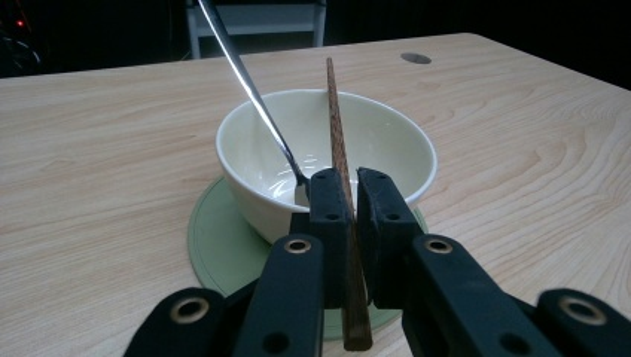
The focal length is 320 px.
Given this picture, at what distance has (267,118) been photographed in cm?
20.3

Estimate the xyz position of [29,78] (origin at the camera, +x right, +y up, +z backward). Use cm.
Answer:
(-30.2, 10.6, -33.7)

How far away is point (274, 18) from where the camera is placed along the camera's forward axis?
1.74 meters

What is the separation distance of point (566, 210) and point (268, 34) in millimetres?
1925

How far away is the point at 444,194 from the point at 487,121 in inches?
6.47

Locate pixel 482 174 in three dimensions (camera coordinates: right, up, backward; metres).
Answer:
(0.150, 0.004, -0.289)

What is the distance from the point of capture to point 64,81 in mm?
341

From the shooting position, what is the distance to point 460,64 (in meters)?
0.52

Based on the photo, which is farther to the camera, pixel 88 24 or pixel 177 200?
pixel 88 24

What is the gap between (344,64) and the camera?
0.46 metres

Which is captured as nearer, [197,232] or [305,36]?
[197,232]

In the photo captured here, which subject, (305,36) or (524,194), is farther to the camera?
(305,36)

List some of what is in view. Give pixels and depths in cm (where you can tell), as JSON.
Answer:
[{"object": "bowl", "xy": [246, 159], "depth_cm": 20.4}, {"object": "metal spoon", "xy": [249, 92], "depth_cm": 20.3}, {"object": "single chopstick", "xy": [338, 140]}, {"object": "pale green round coaster", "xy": [212, 249], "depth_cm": 19.4}]

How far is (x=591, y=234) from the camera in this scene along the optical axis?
24.5 cm

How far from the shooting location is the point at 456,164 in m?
0.30

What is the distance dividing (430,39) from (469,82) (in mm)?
194

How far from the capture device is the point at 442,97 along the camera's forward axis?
0.41 meters

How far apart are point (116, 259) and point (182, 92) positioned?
0.21 m
